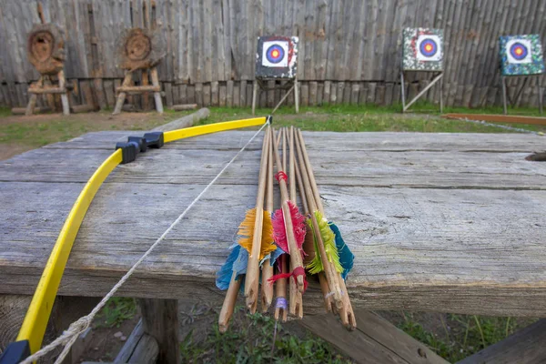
**Question:** Tell me the distance between the green fletching @ (327,246) and the yellow fletching @ (249,233). Use a full sentence.
**Answer:** The direct distance between the green fletching @ (327,246) and the yellow fletching @ (249,233) works out to 10.0 cm.

**Question:** Quick one: depth of the blue fletching @ (342,251)? Use a full sentence.
**Answer:** The camera sees the blue fletching @ (342,251) at a depth of 49.4 cm.

**Question:** What's the range from the camera to the yellow fletching @ (249,233)? Use a full sentence.
**Answer:** As far as I can tell, the yellow fletching @ (249,233) is 51.7 cm from the camera.

